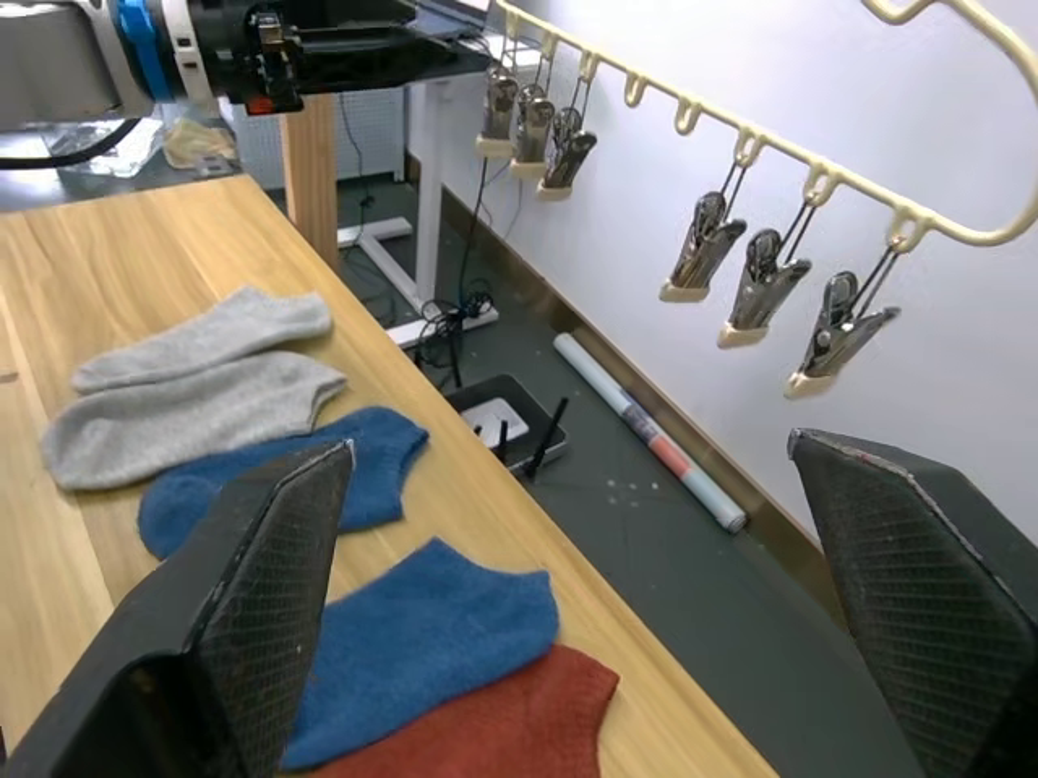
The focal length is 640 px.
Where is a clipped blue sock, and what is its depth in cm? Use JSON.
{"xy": [445, 624], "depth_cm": 35.2}
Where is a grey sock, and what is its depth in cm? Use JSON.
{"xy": [250, 323], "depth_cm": 50.5}
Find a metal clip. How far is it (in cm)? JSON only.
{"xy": [845, 331], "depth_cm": 31.9}
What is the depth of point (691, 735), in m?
0.332
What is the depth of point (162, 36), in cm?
28.4
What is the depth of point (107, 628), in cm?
6.1
